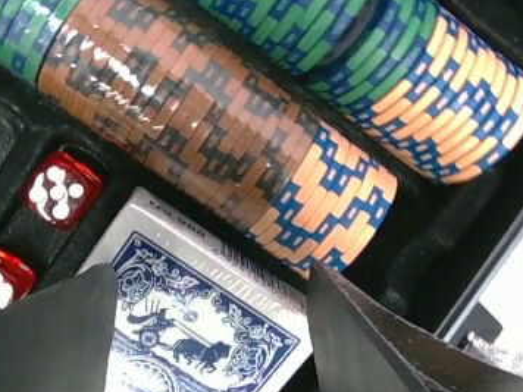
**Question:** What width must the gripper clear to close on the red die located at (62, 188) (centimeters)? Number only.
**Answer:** 1.7

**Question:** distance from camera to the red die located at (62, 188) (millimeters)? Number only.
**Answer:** 163

